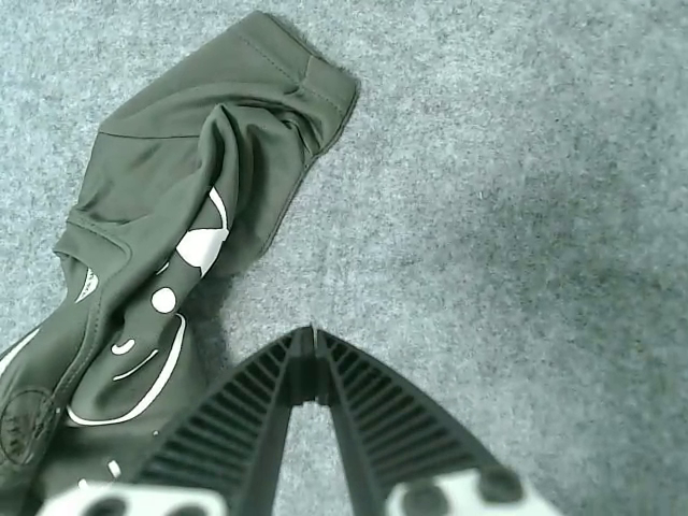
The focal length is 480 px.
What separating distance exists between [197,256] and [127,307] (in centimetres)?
3.5

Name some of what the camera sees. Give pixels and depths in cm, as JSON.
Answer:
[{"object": "dark green shirt", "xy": [184, 214], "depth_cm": 21.5}]

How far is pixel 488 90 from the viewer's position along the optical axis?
0.799 ft

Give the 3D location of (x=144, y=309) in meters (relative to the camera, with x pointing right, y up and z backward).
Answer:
(-0.082, -0.021, -0.203)

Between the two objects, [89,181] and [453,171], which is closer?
[453,171]

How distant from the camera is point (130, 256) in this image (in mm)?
238

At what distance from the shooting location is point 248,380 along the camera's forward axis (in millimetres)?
107

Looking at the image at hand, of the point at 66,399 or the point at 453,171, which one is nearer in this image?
the point at 66,399

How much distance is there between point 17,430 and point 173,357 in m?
0.064

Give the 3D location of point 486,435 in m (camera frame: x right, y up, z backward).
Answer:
(0.068, -0.083, -0.230)

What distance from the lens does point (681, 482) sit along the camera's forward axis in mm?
216

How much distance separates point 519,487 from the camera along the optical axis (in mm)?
74

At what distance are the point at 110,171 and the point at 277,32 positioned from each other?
117 millimetres

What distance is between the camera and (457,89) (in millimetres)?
246

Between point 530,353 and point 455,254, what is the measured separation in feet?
0.191

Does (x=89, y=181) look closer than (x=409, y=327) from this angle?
No

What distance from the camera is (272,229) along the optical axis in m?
0.252

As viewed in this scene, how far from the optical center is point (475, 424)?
0.231 meters
